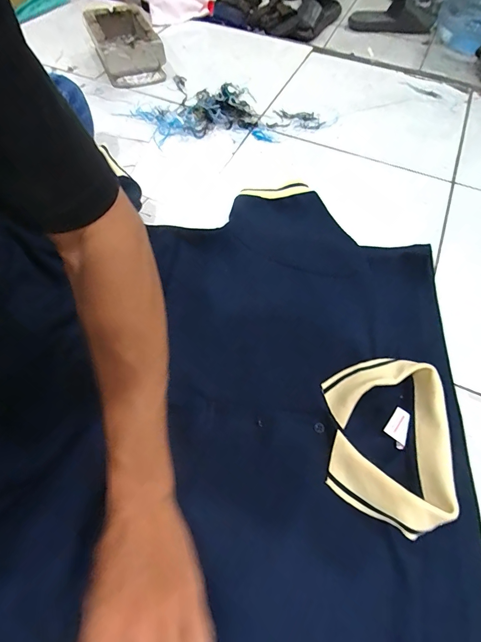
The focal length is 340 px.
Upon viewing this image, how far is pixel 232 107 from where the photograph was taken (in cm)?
67.9

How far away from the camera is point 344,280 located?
0.474 meters

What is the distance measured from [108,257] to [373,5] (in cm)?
138.1

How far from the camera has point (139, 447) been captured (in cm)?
29.4

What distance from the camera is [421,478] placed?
354mm

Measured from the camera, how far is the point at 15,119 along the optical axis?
0.262 meters

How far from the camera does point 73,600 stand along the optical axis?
0.306 meters

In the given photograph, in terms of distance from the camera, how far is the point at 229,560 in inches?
13.30

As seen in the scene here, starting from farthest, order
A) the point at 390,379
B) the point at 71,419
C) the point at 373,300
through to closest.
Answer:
1. the point at 373,300
2. the point at 390,379
3. the point at 71,419

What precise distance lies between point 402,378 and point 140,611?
1.072ft

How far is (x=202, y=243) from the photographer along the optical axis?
50.0 cm

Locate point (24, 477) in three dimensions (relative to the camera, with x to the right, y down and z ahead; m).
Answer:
(-0.207, 0.150, 0.336)

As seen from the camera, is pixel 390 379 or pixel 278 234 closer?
pixel 390 379

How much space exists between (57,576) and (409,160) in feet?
2.587

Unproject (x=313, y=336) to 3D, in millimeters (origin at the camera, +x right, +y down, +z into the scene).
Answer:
(95, 20, 442)

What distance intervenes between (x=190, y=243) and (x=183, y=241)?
0.033 feet

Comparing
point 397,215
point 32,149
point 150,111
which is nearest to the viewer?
point 32,149

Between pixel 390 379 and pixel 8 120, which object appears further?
pixel 390 379

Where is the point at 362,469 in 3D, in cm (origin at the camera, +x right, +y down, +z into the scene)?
(12.4, 15.0, 34.9)

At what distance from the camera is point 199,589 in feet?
0.915

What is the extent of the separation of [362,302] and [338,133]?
1.421ft

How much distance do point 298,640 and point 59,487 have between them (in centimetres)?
25.8
